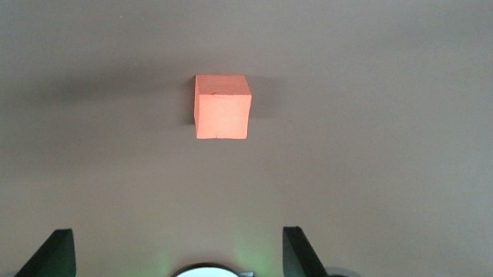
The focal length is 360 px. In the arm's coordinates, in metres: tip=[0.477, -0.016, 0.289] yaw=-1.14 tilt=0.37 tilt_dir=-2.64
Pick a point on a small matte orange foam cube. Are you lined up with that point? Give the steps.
Small matte orange foam cube: at (221, 96)
Spot straight below the gripper: (183, 39)
Offset right in the picture ≈ 0.042 m
Offset up in the picture ≈ -0.050 m
Picture right, in the arm's axes = (cos(yaw), sin(yaw)) = (cos(-1.14), sin(-1.14)) = (0.418, -0.909)
Picture up, in the arm's axes = (-sin(yaw), cos(yaw)) = (0.909, 0.418)
Move = offset right · picture right + offset up · picture up = 0.042 · (0.418, -0.909) + (-0.050) · (0.909, 0.418) = (-0.028, -0.059) m
Goal = tip + move = (0.477, -0.016) + (-0.028, -0.059) = (0.449, -0.075) m
Distance to move = √((-0.028)² + (-0.059)²) = 0.065 m
Lined up (within 0.02 m)? 0.065 ≥ 0.02, so no
